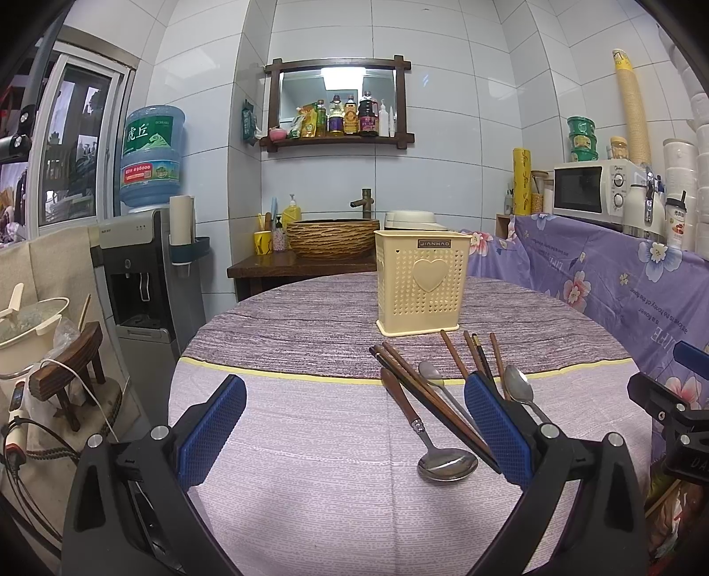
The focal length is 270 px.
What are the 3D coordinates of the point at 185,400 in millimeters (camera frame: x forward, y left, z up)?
(255, 198, -120)

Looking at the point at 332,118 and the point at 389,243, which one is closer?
the point at 389,243

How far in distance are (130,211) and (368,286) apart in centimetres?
92.2

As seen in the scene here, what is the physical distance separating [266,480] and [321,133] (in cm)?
136.8

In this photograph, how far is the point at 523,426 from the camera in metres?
0.07

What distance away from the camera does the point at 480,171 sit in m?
1.28

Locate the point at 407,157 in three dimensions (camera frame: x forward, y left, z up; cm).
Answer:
(126.5, -27.2, 73.2)

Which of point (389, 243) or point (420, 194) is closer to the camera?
point (389, 243)

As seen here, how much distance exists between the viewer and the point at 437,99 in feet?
3.77

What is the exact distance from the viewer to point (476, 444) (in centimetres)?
20.0

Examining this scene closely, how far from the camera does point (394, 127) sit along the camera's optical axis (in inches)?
46.52

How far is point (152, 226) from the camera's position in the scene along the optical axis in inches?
26.60

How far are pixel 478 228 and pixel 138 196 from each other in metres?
1.63

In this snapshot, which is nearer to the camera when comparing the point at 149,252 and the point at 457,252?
the point at 457,252

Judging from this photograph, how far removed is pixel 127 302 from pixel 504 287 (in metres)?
1.27

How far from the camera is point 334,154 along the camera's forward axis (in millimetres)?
1257

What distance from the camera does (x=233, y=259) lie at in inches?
40.27

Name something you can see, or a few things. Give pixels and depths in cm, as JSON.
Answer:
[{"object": "wooden-handled spoon", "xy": [428, 437], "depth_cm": 22.0}]
